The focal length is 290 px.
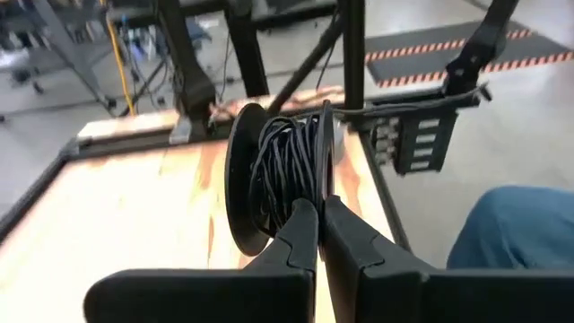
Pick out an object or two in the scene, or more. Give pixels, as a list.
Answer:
- cord [286, 175]

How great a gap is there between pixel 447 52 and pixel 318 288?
2579 mm

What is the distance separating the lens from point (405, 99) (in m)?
0.708

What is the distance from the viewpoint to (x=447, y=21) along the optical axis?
2.900 meters

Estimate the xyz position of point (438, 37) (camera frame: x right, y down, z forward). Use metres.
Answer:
(1.351, -1.153, 2.616)

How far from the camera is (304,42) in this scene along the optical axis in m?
3.046

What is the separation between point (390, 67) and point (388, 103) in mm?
1818

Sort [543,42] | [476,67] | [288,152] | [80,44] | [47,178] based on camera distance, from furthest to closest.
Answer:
[80,44] > [543,42] > [47,178] > [476,67] > [288,152]

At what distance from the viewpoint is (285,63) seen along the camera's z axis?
2719mm

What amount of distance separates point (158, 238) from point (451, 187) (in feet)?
4.584

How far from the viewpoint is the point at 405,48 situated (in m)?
2.557

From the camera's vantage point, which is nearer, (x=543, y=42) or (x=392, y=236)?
(x=392, y=236)

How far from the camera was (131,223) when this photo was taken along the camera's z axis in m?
0.560

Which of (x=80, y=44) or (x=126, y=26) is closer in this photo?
(x=126, y=26)

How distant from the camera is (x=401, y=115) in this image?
67.9 centimetres

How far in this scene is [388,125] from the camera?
2.305 feet

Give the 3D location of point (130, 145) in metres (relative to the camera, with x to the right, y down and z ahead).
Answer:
(-0.404, -0.047, 0.734)

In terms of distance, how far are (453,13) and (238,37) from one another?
3.020m
